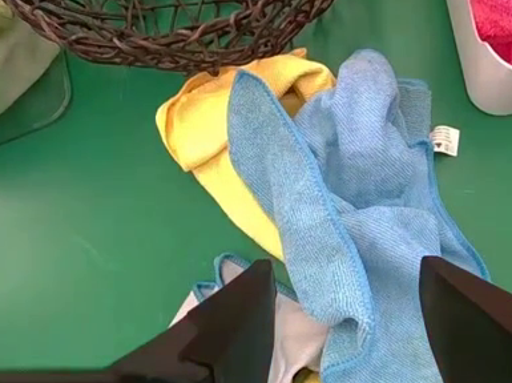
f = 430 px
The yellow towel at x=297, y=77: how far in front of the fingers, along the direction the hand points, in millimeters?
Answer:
221 millimeters
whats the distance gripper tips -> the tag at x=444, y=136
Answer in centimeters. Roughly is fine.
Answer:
25 centimeters
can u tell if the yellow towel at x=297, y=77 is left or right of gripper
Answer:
Left
